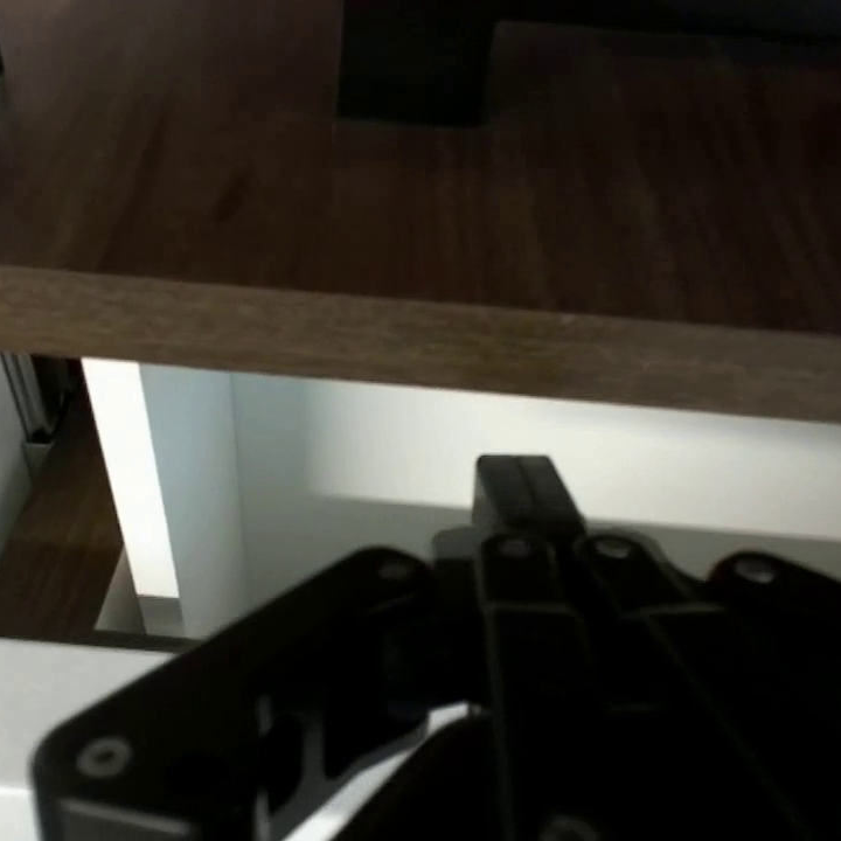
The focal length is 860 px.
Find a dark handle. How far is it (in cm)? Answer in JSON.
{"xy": [416, 65], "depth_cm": 19.1}
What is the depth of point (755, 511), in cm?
30.9
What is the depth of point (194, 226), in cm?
16.3
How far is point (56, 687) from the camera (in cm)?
21.4
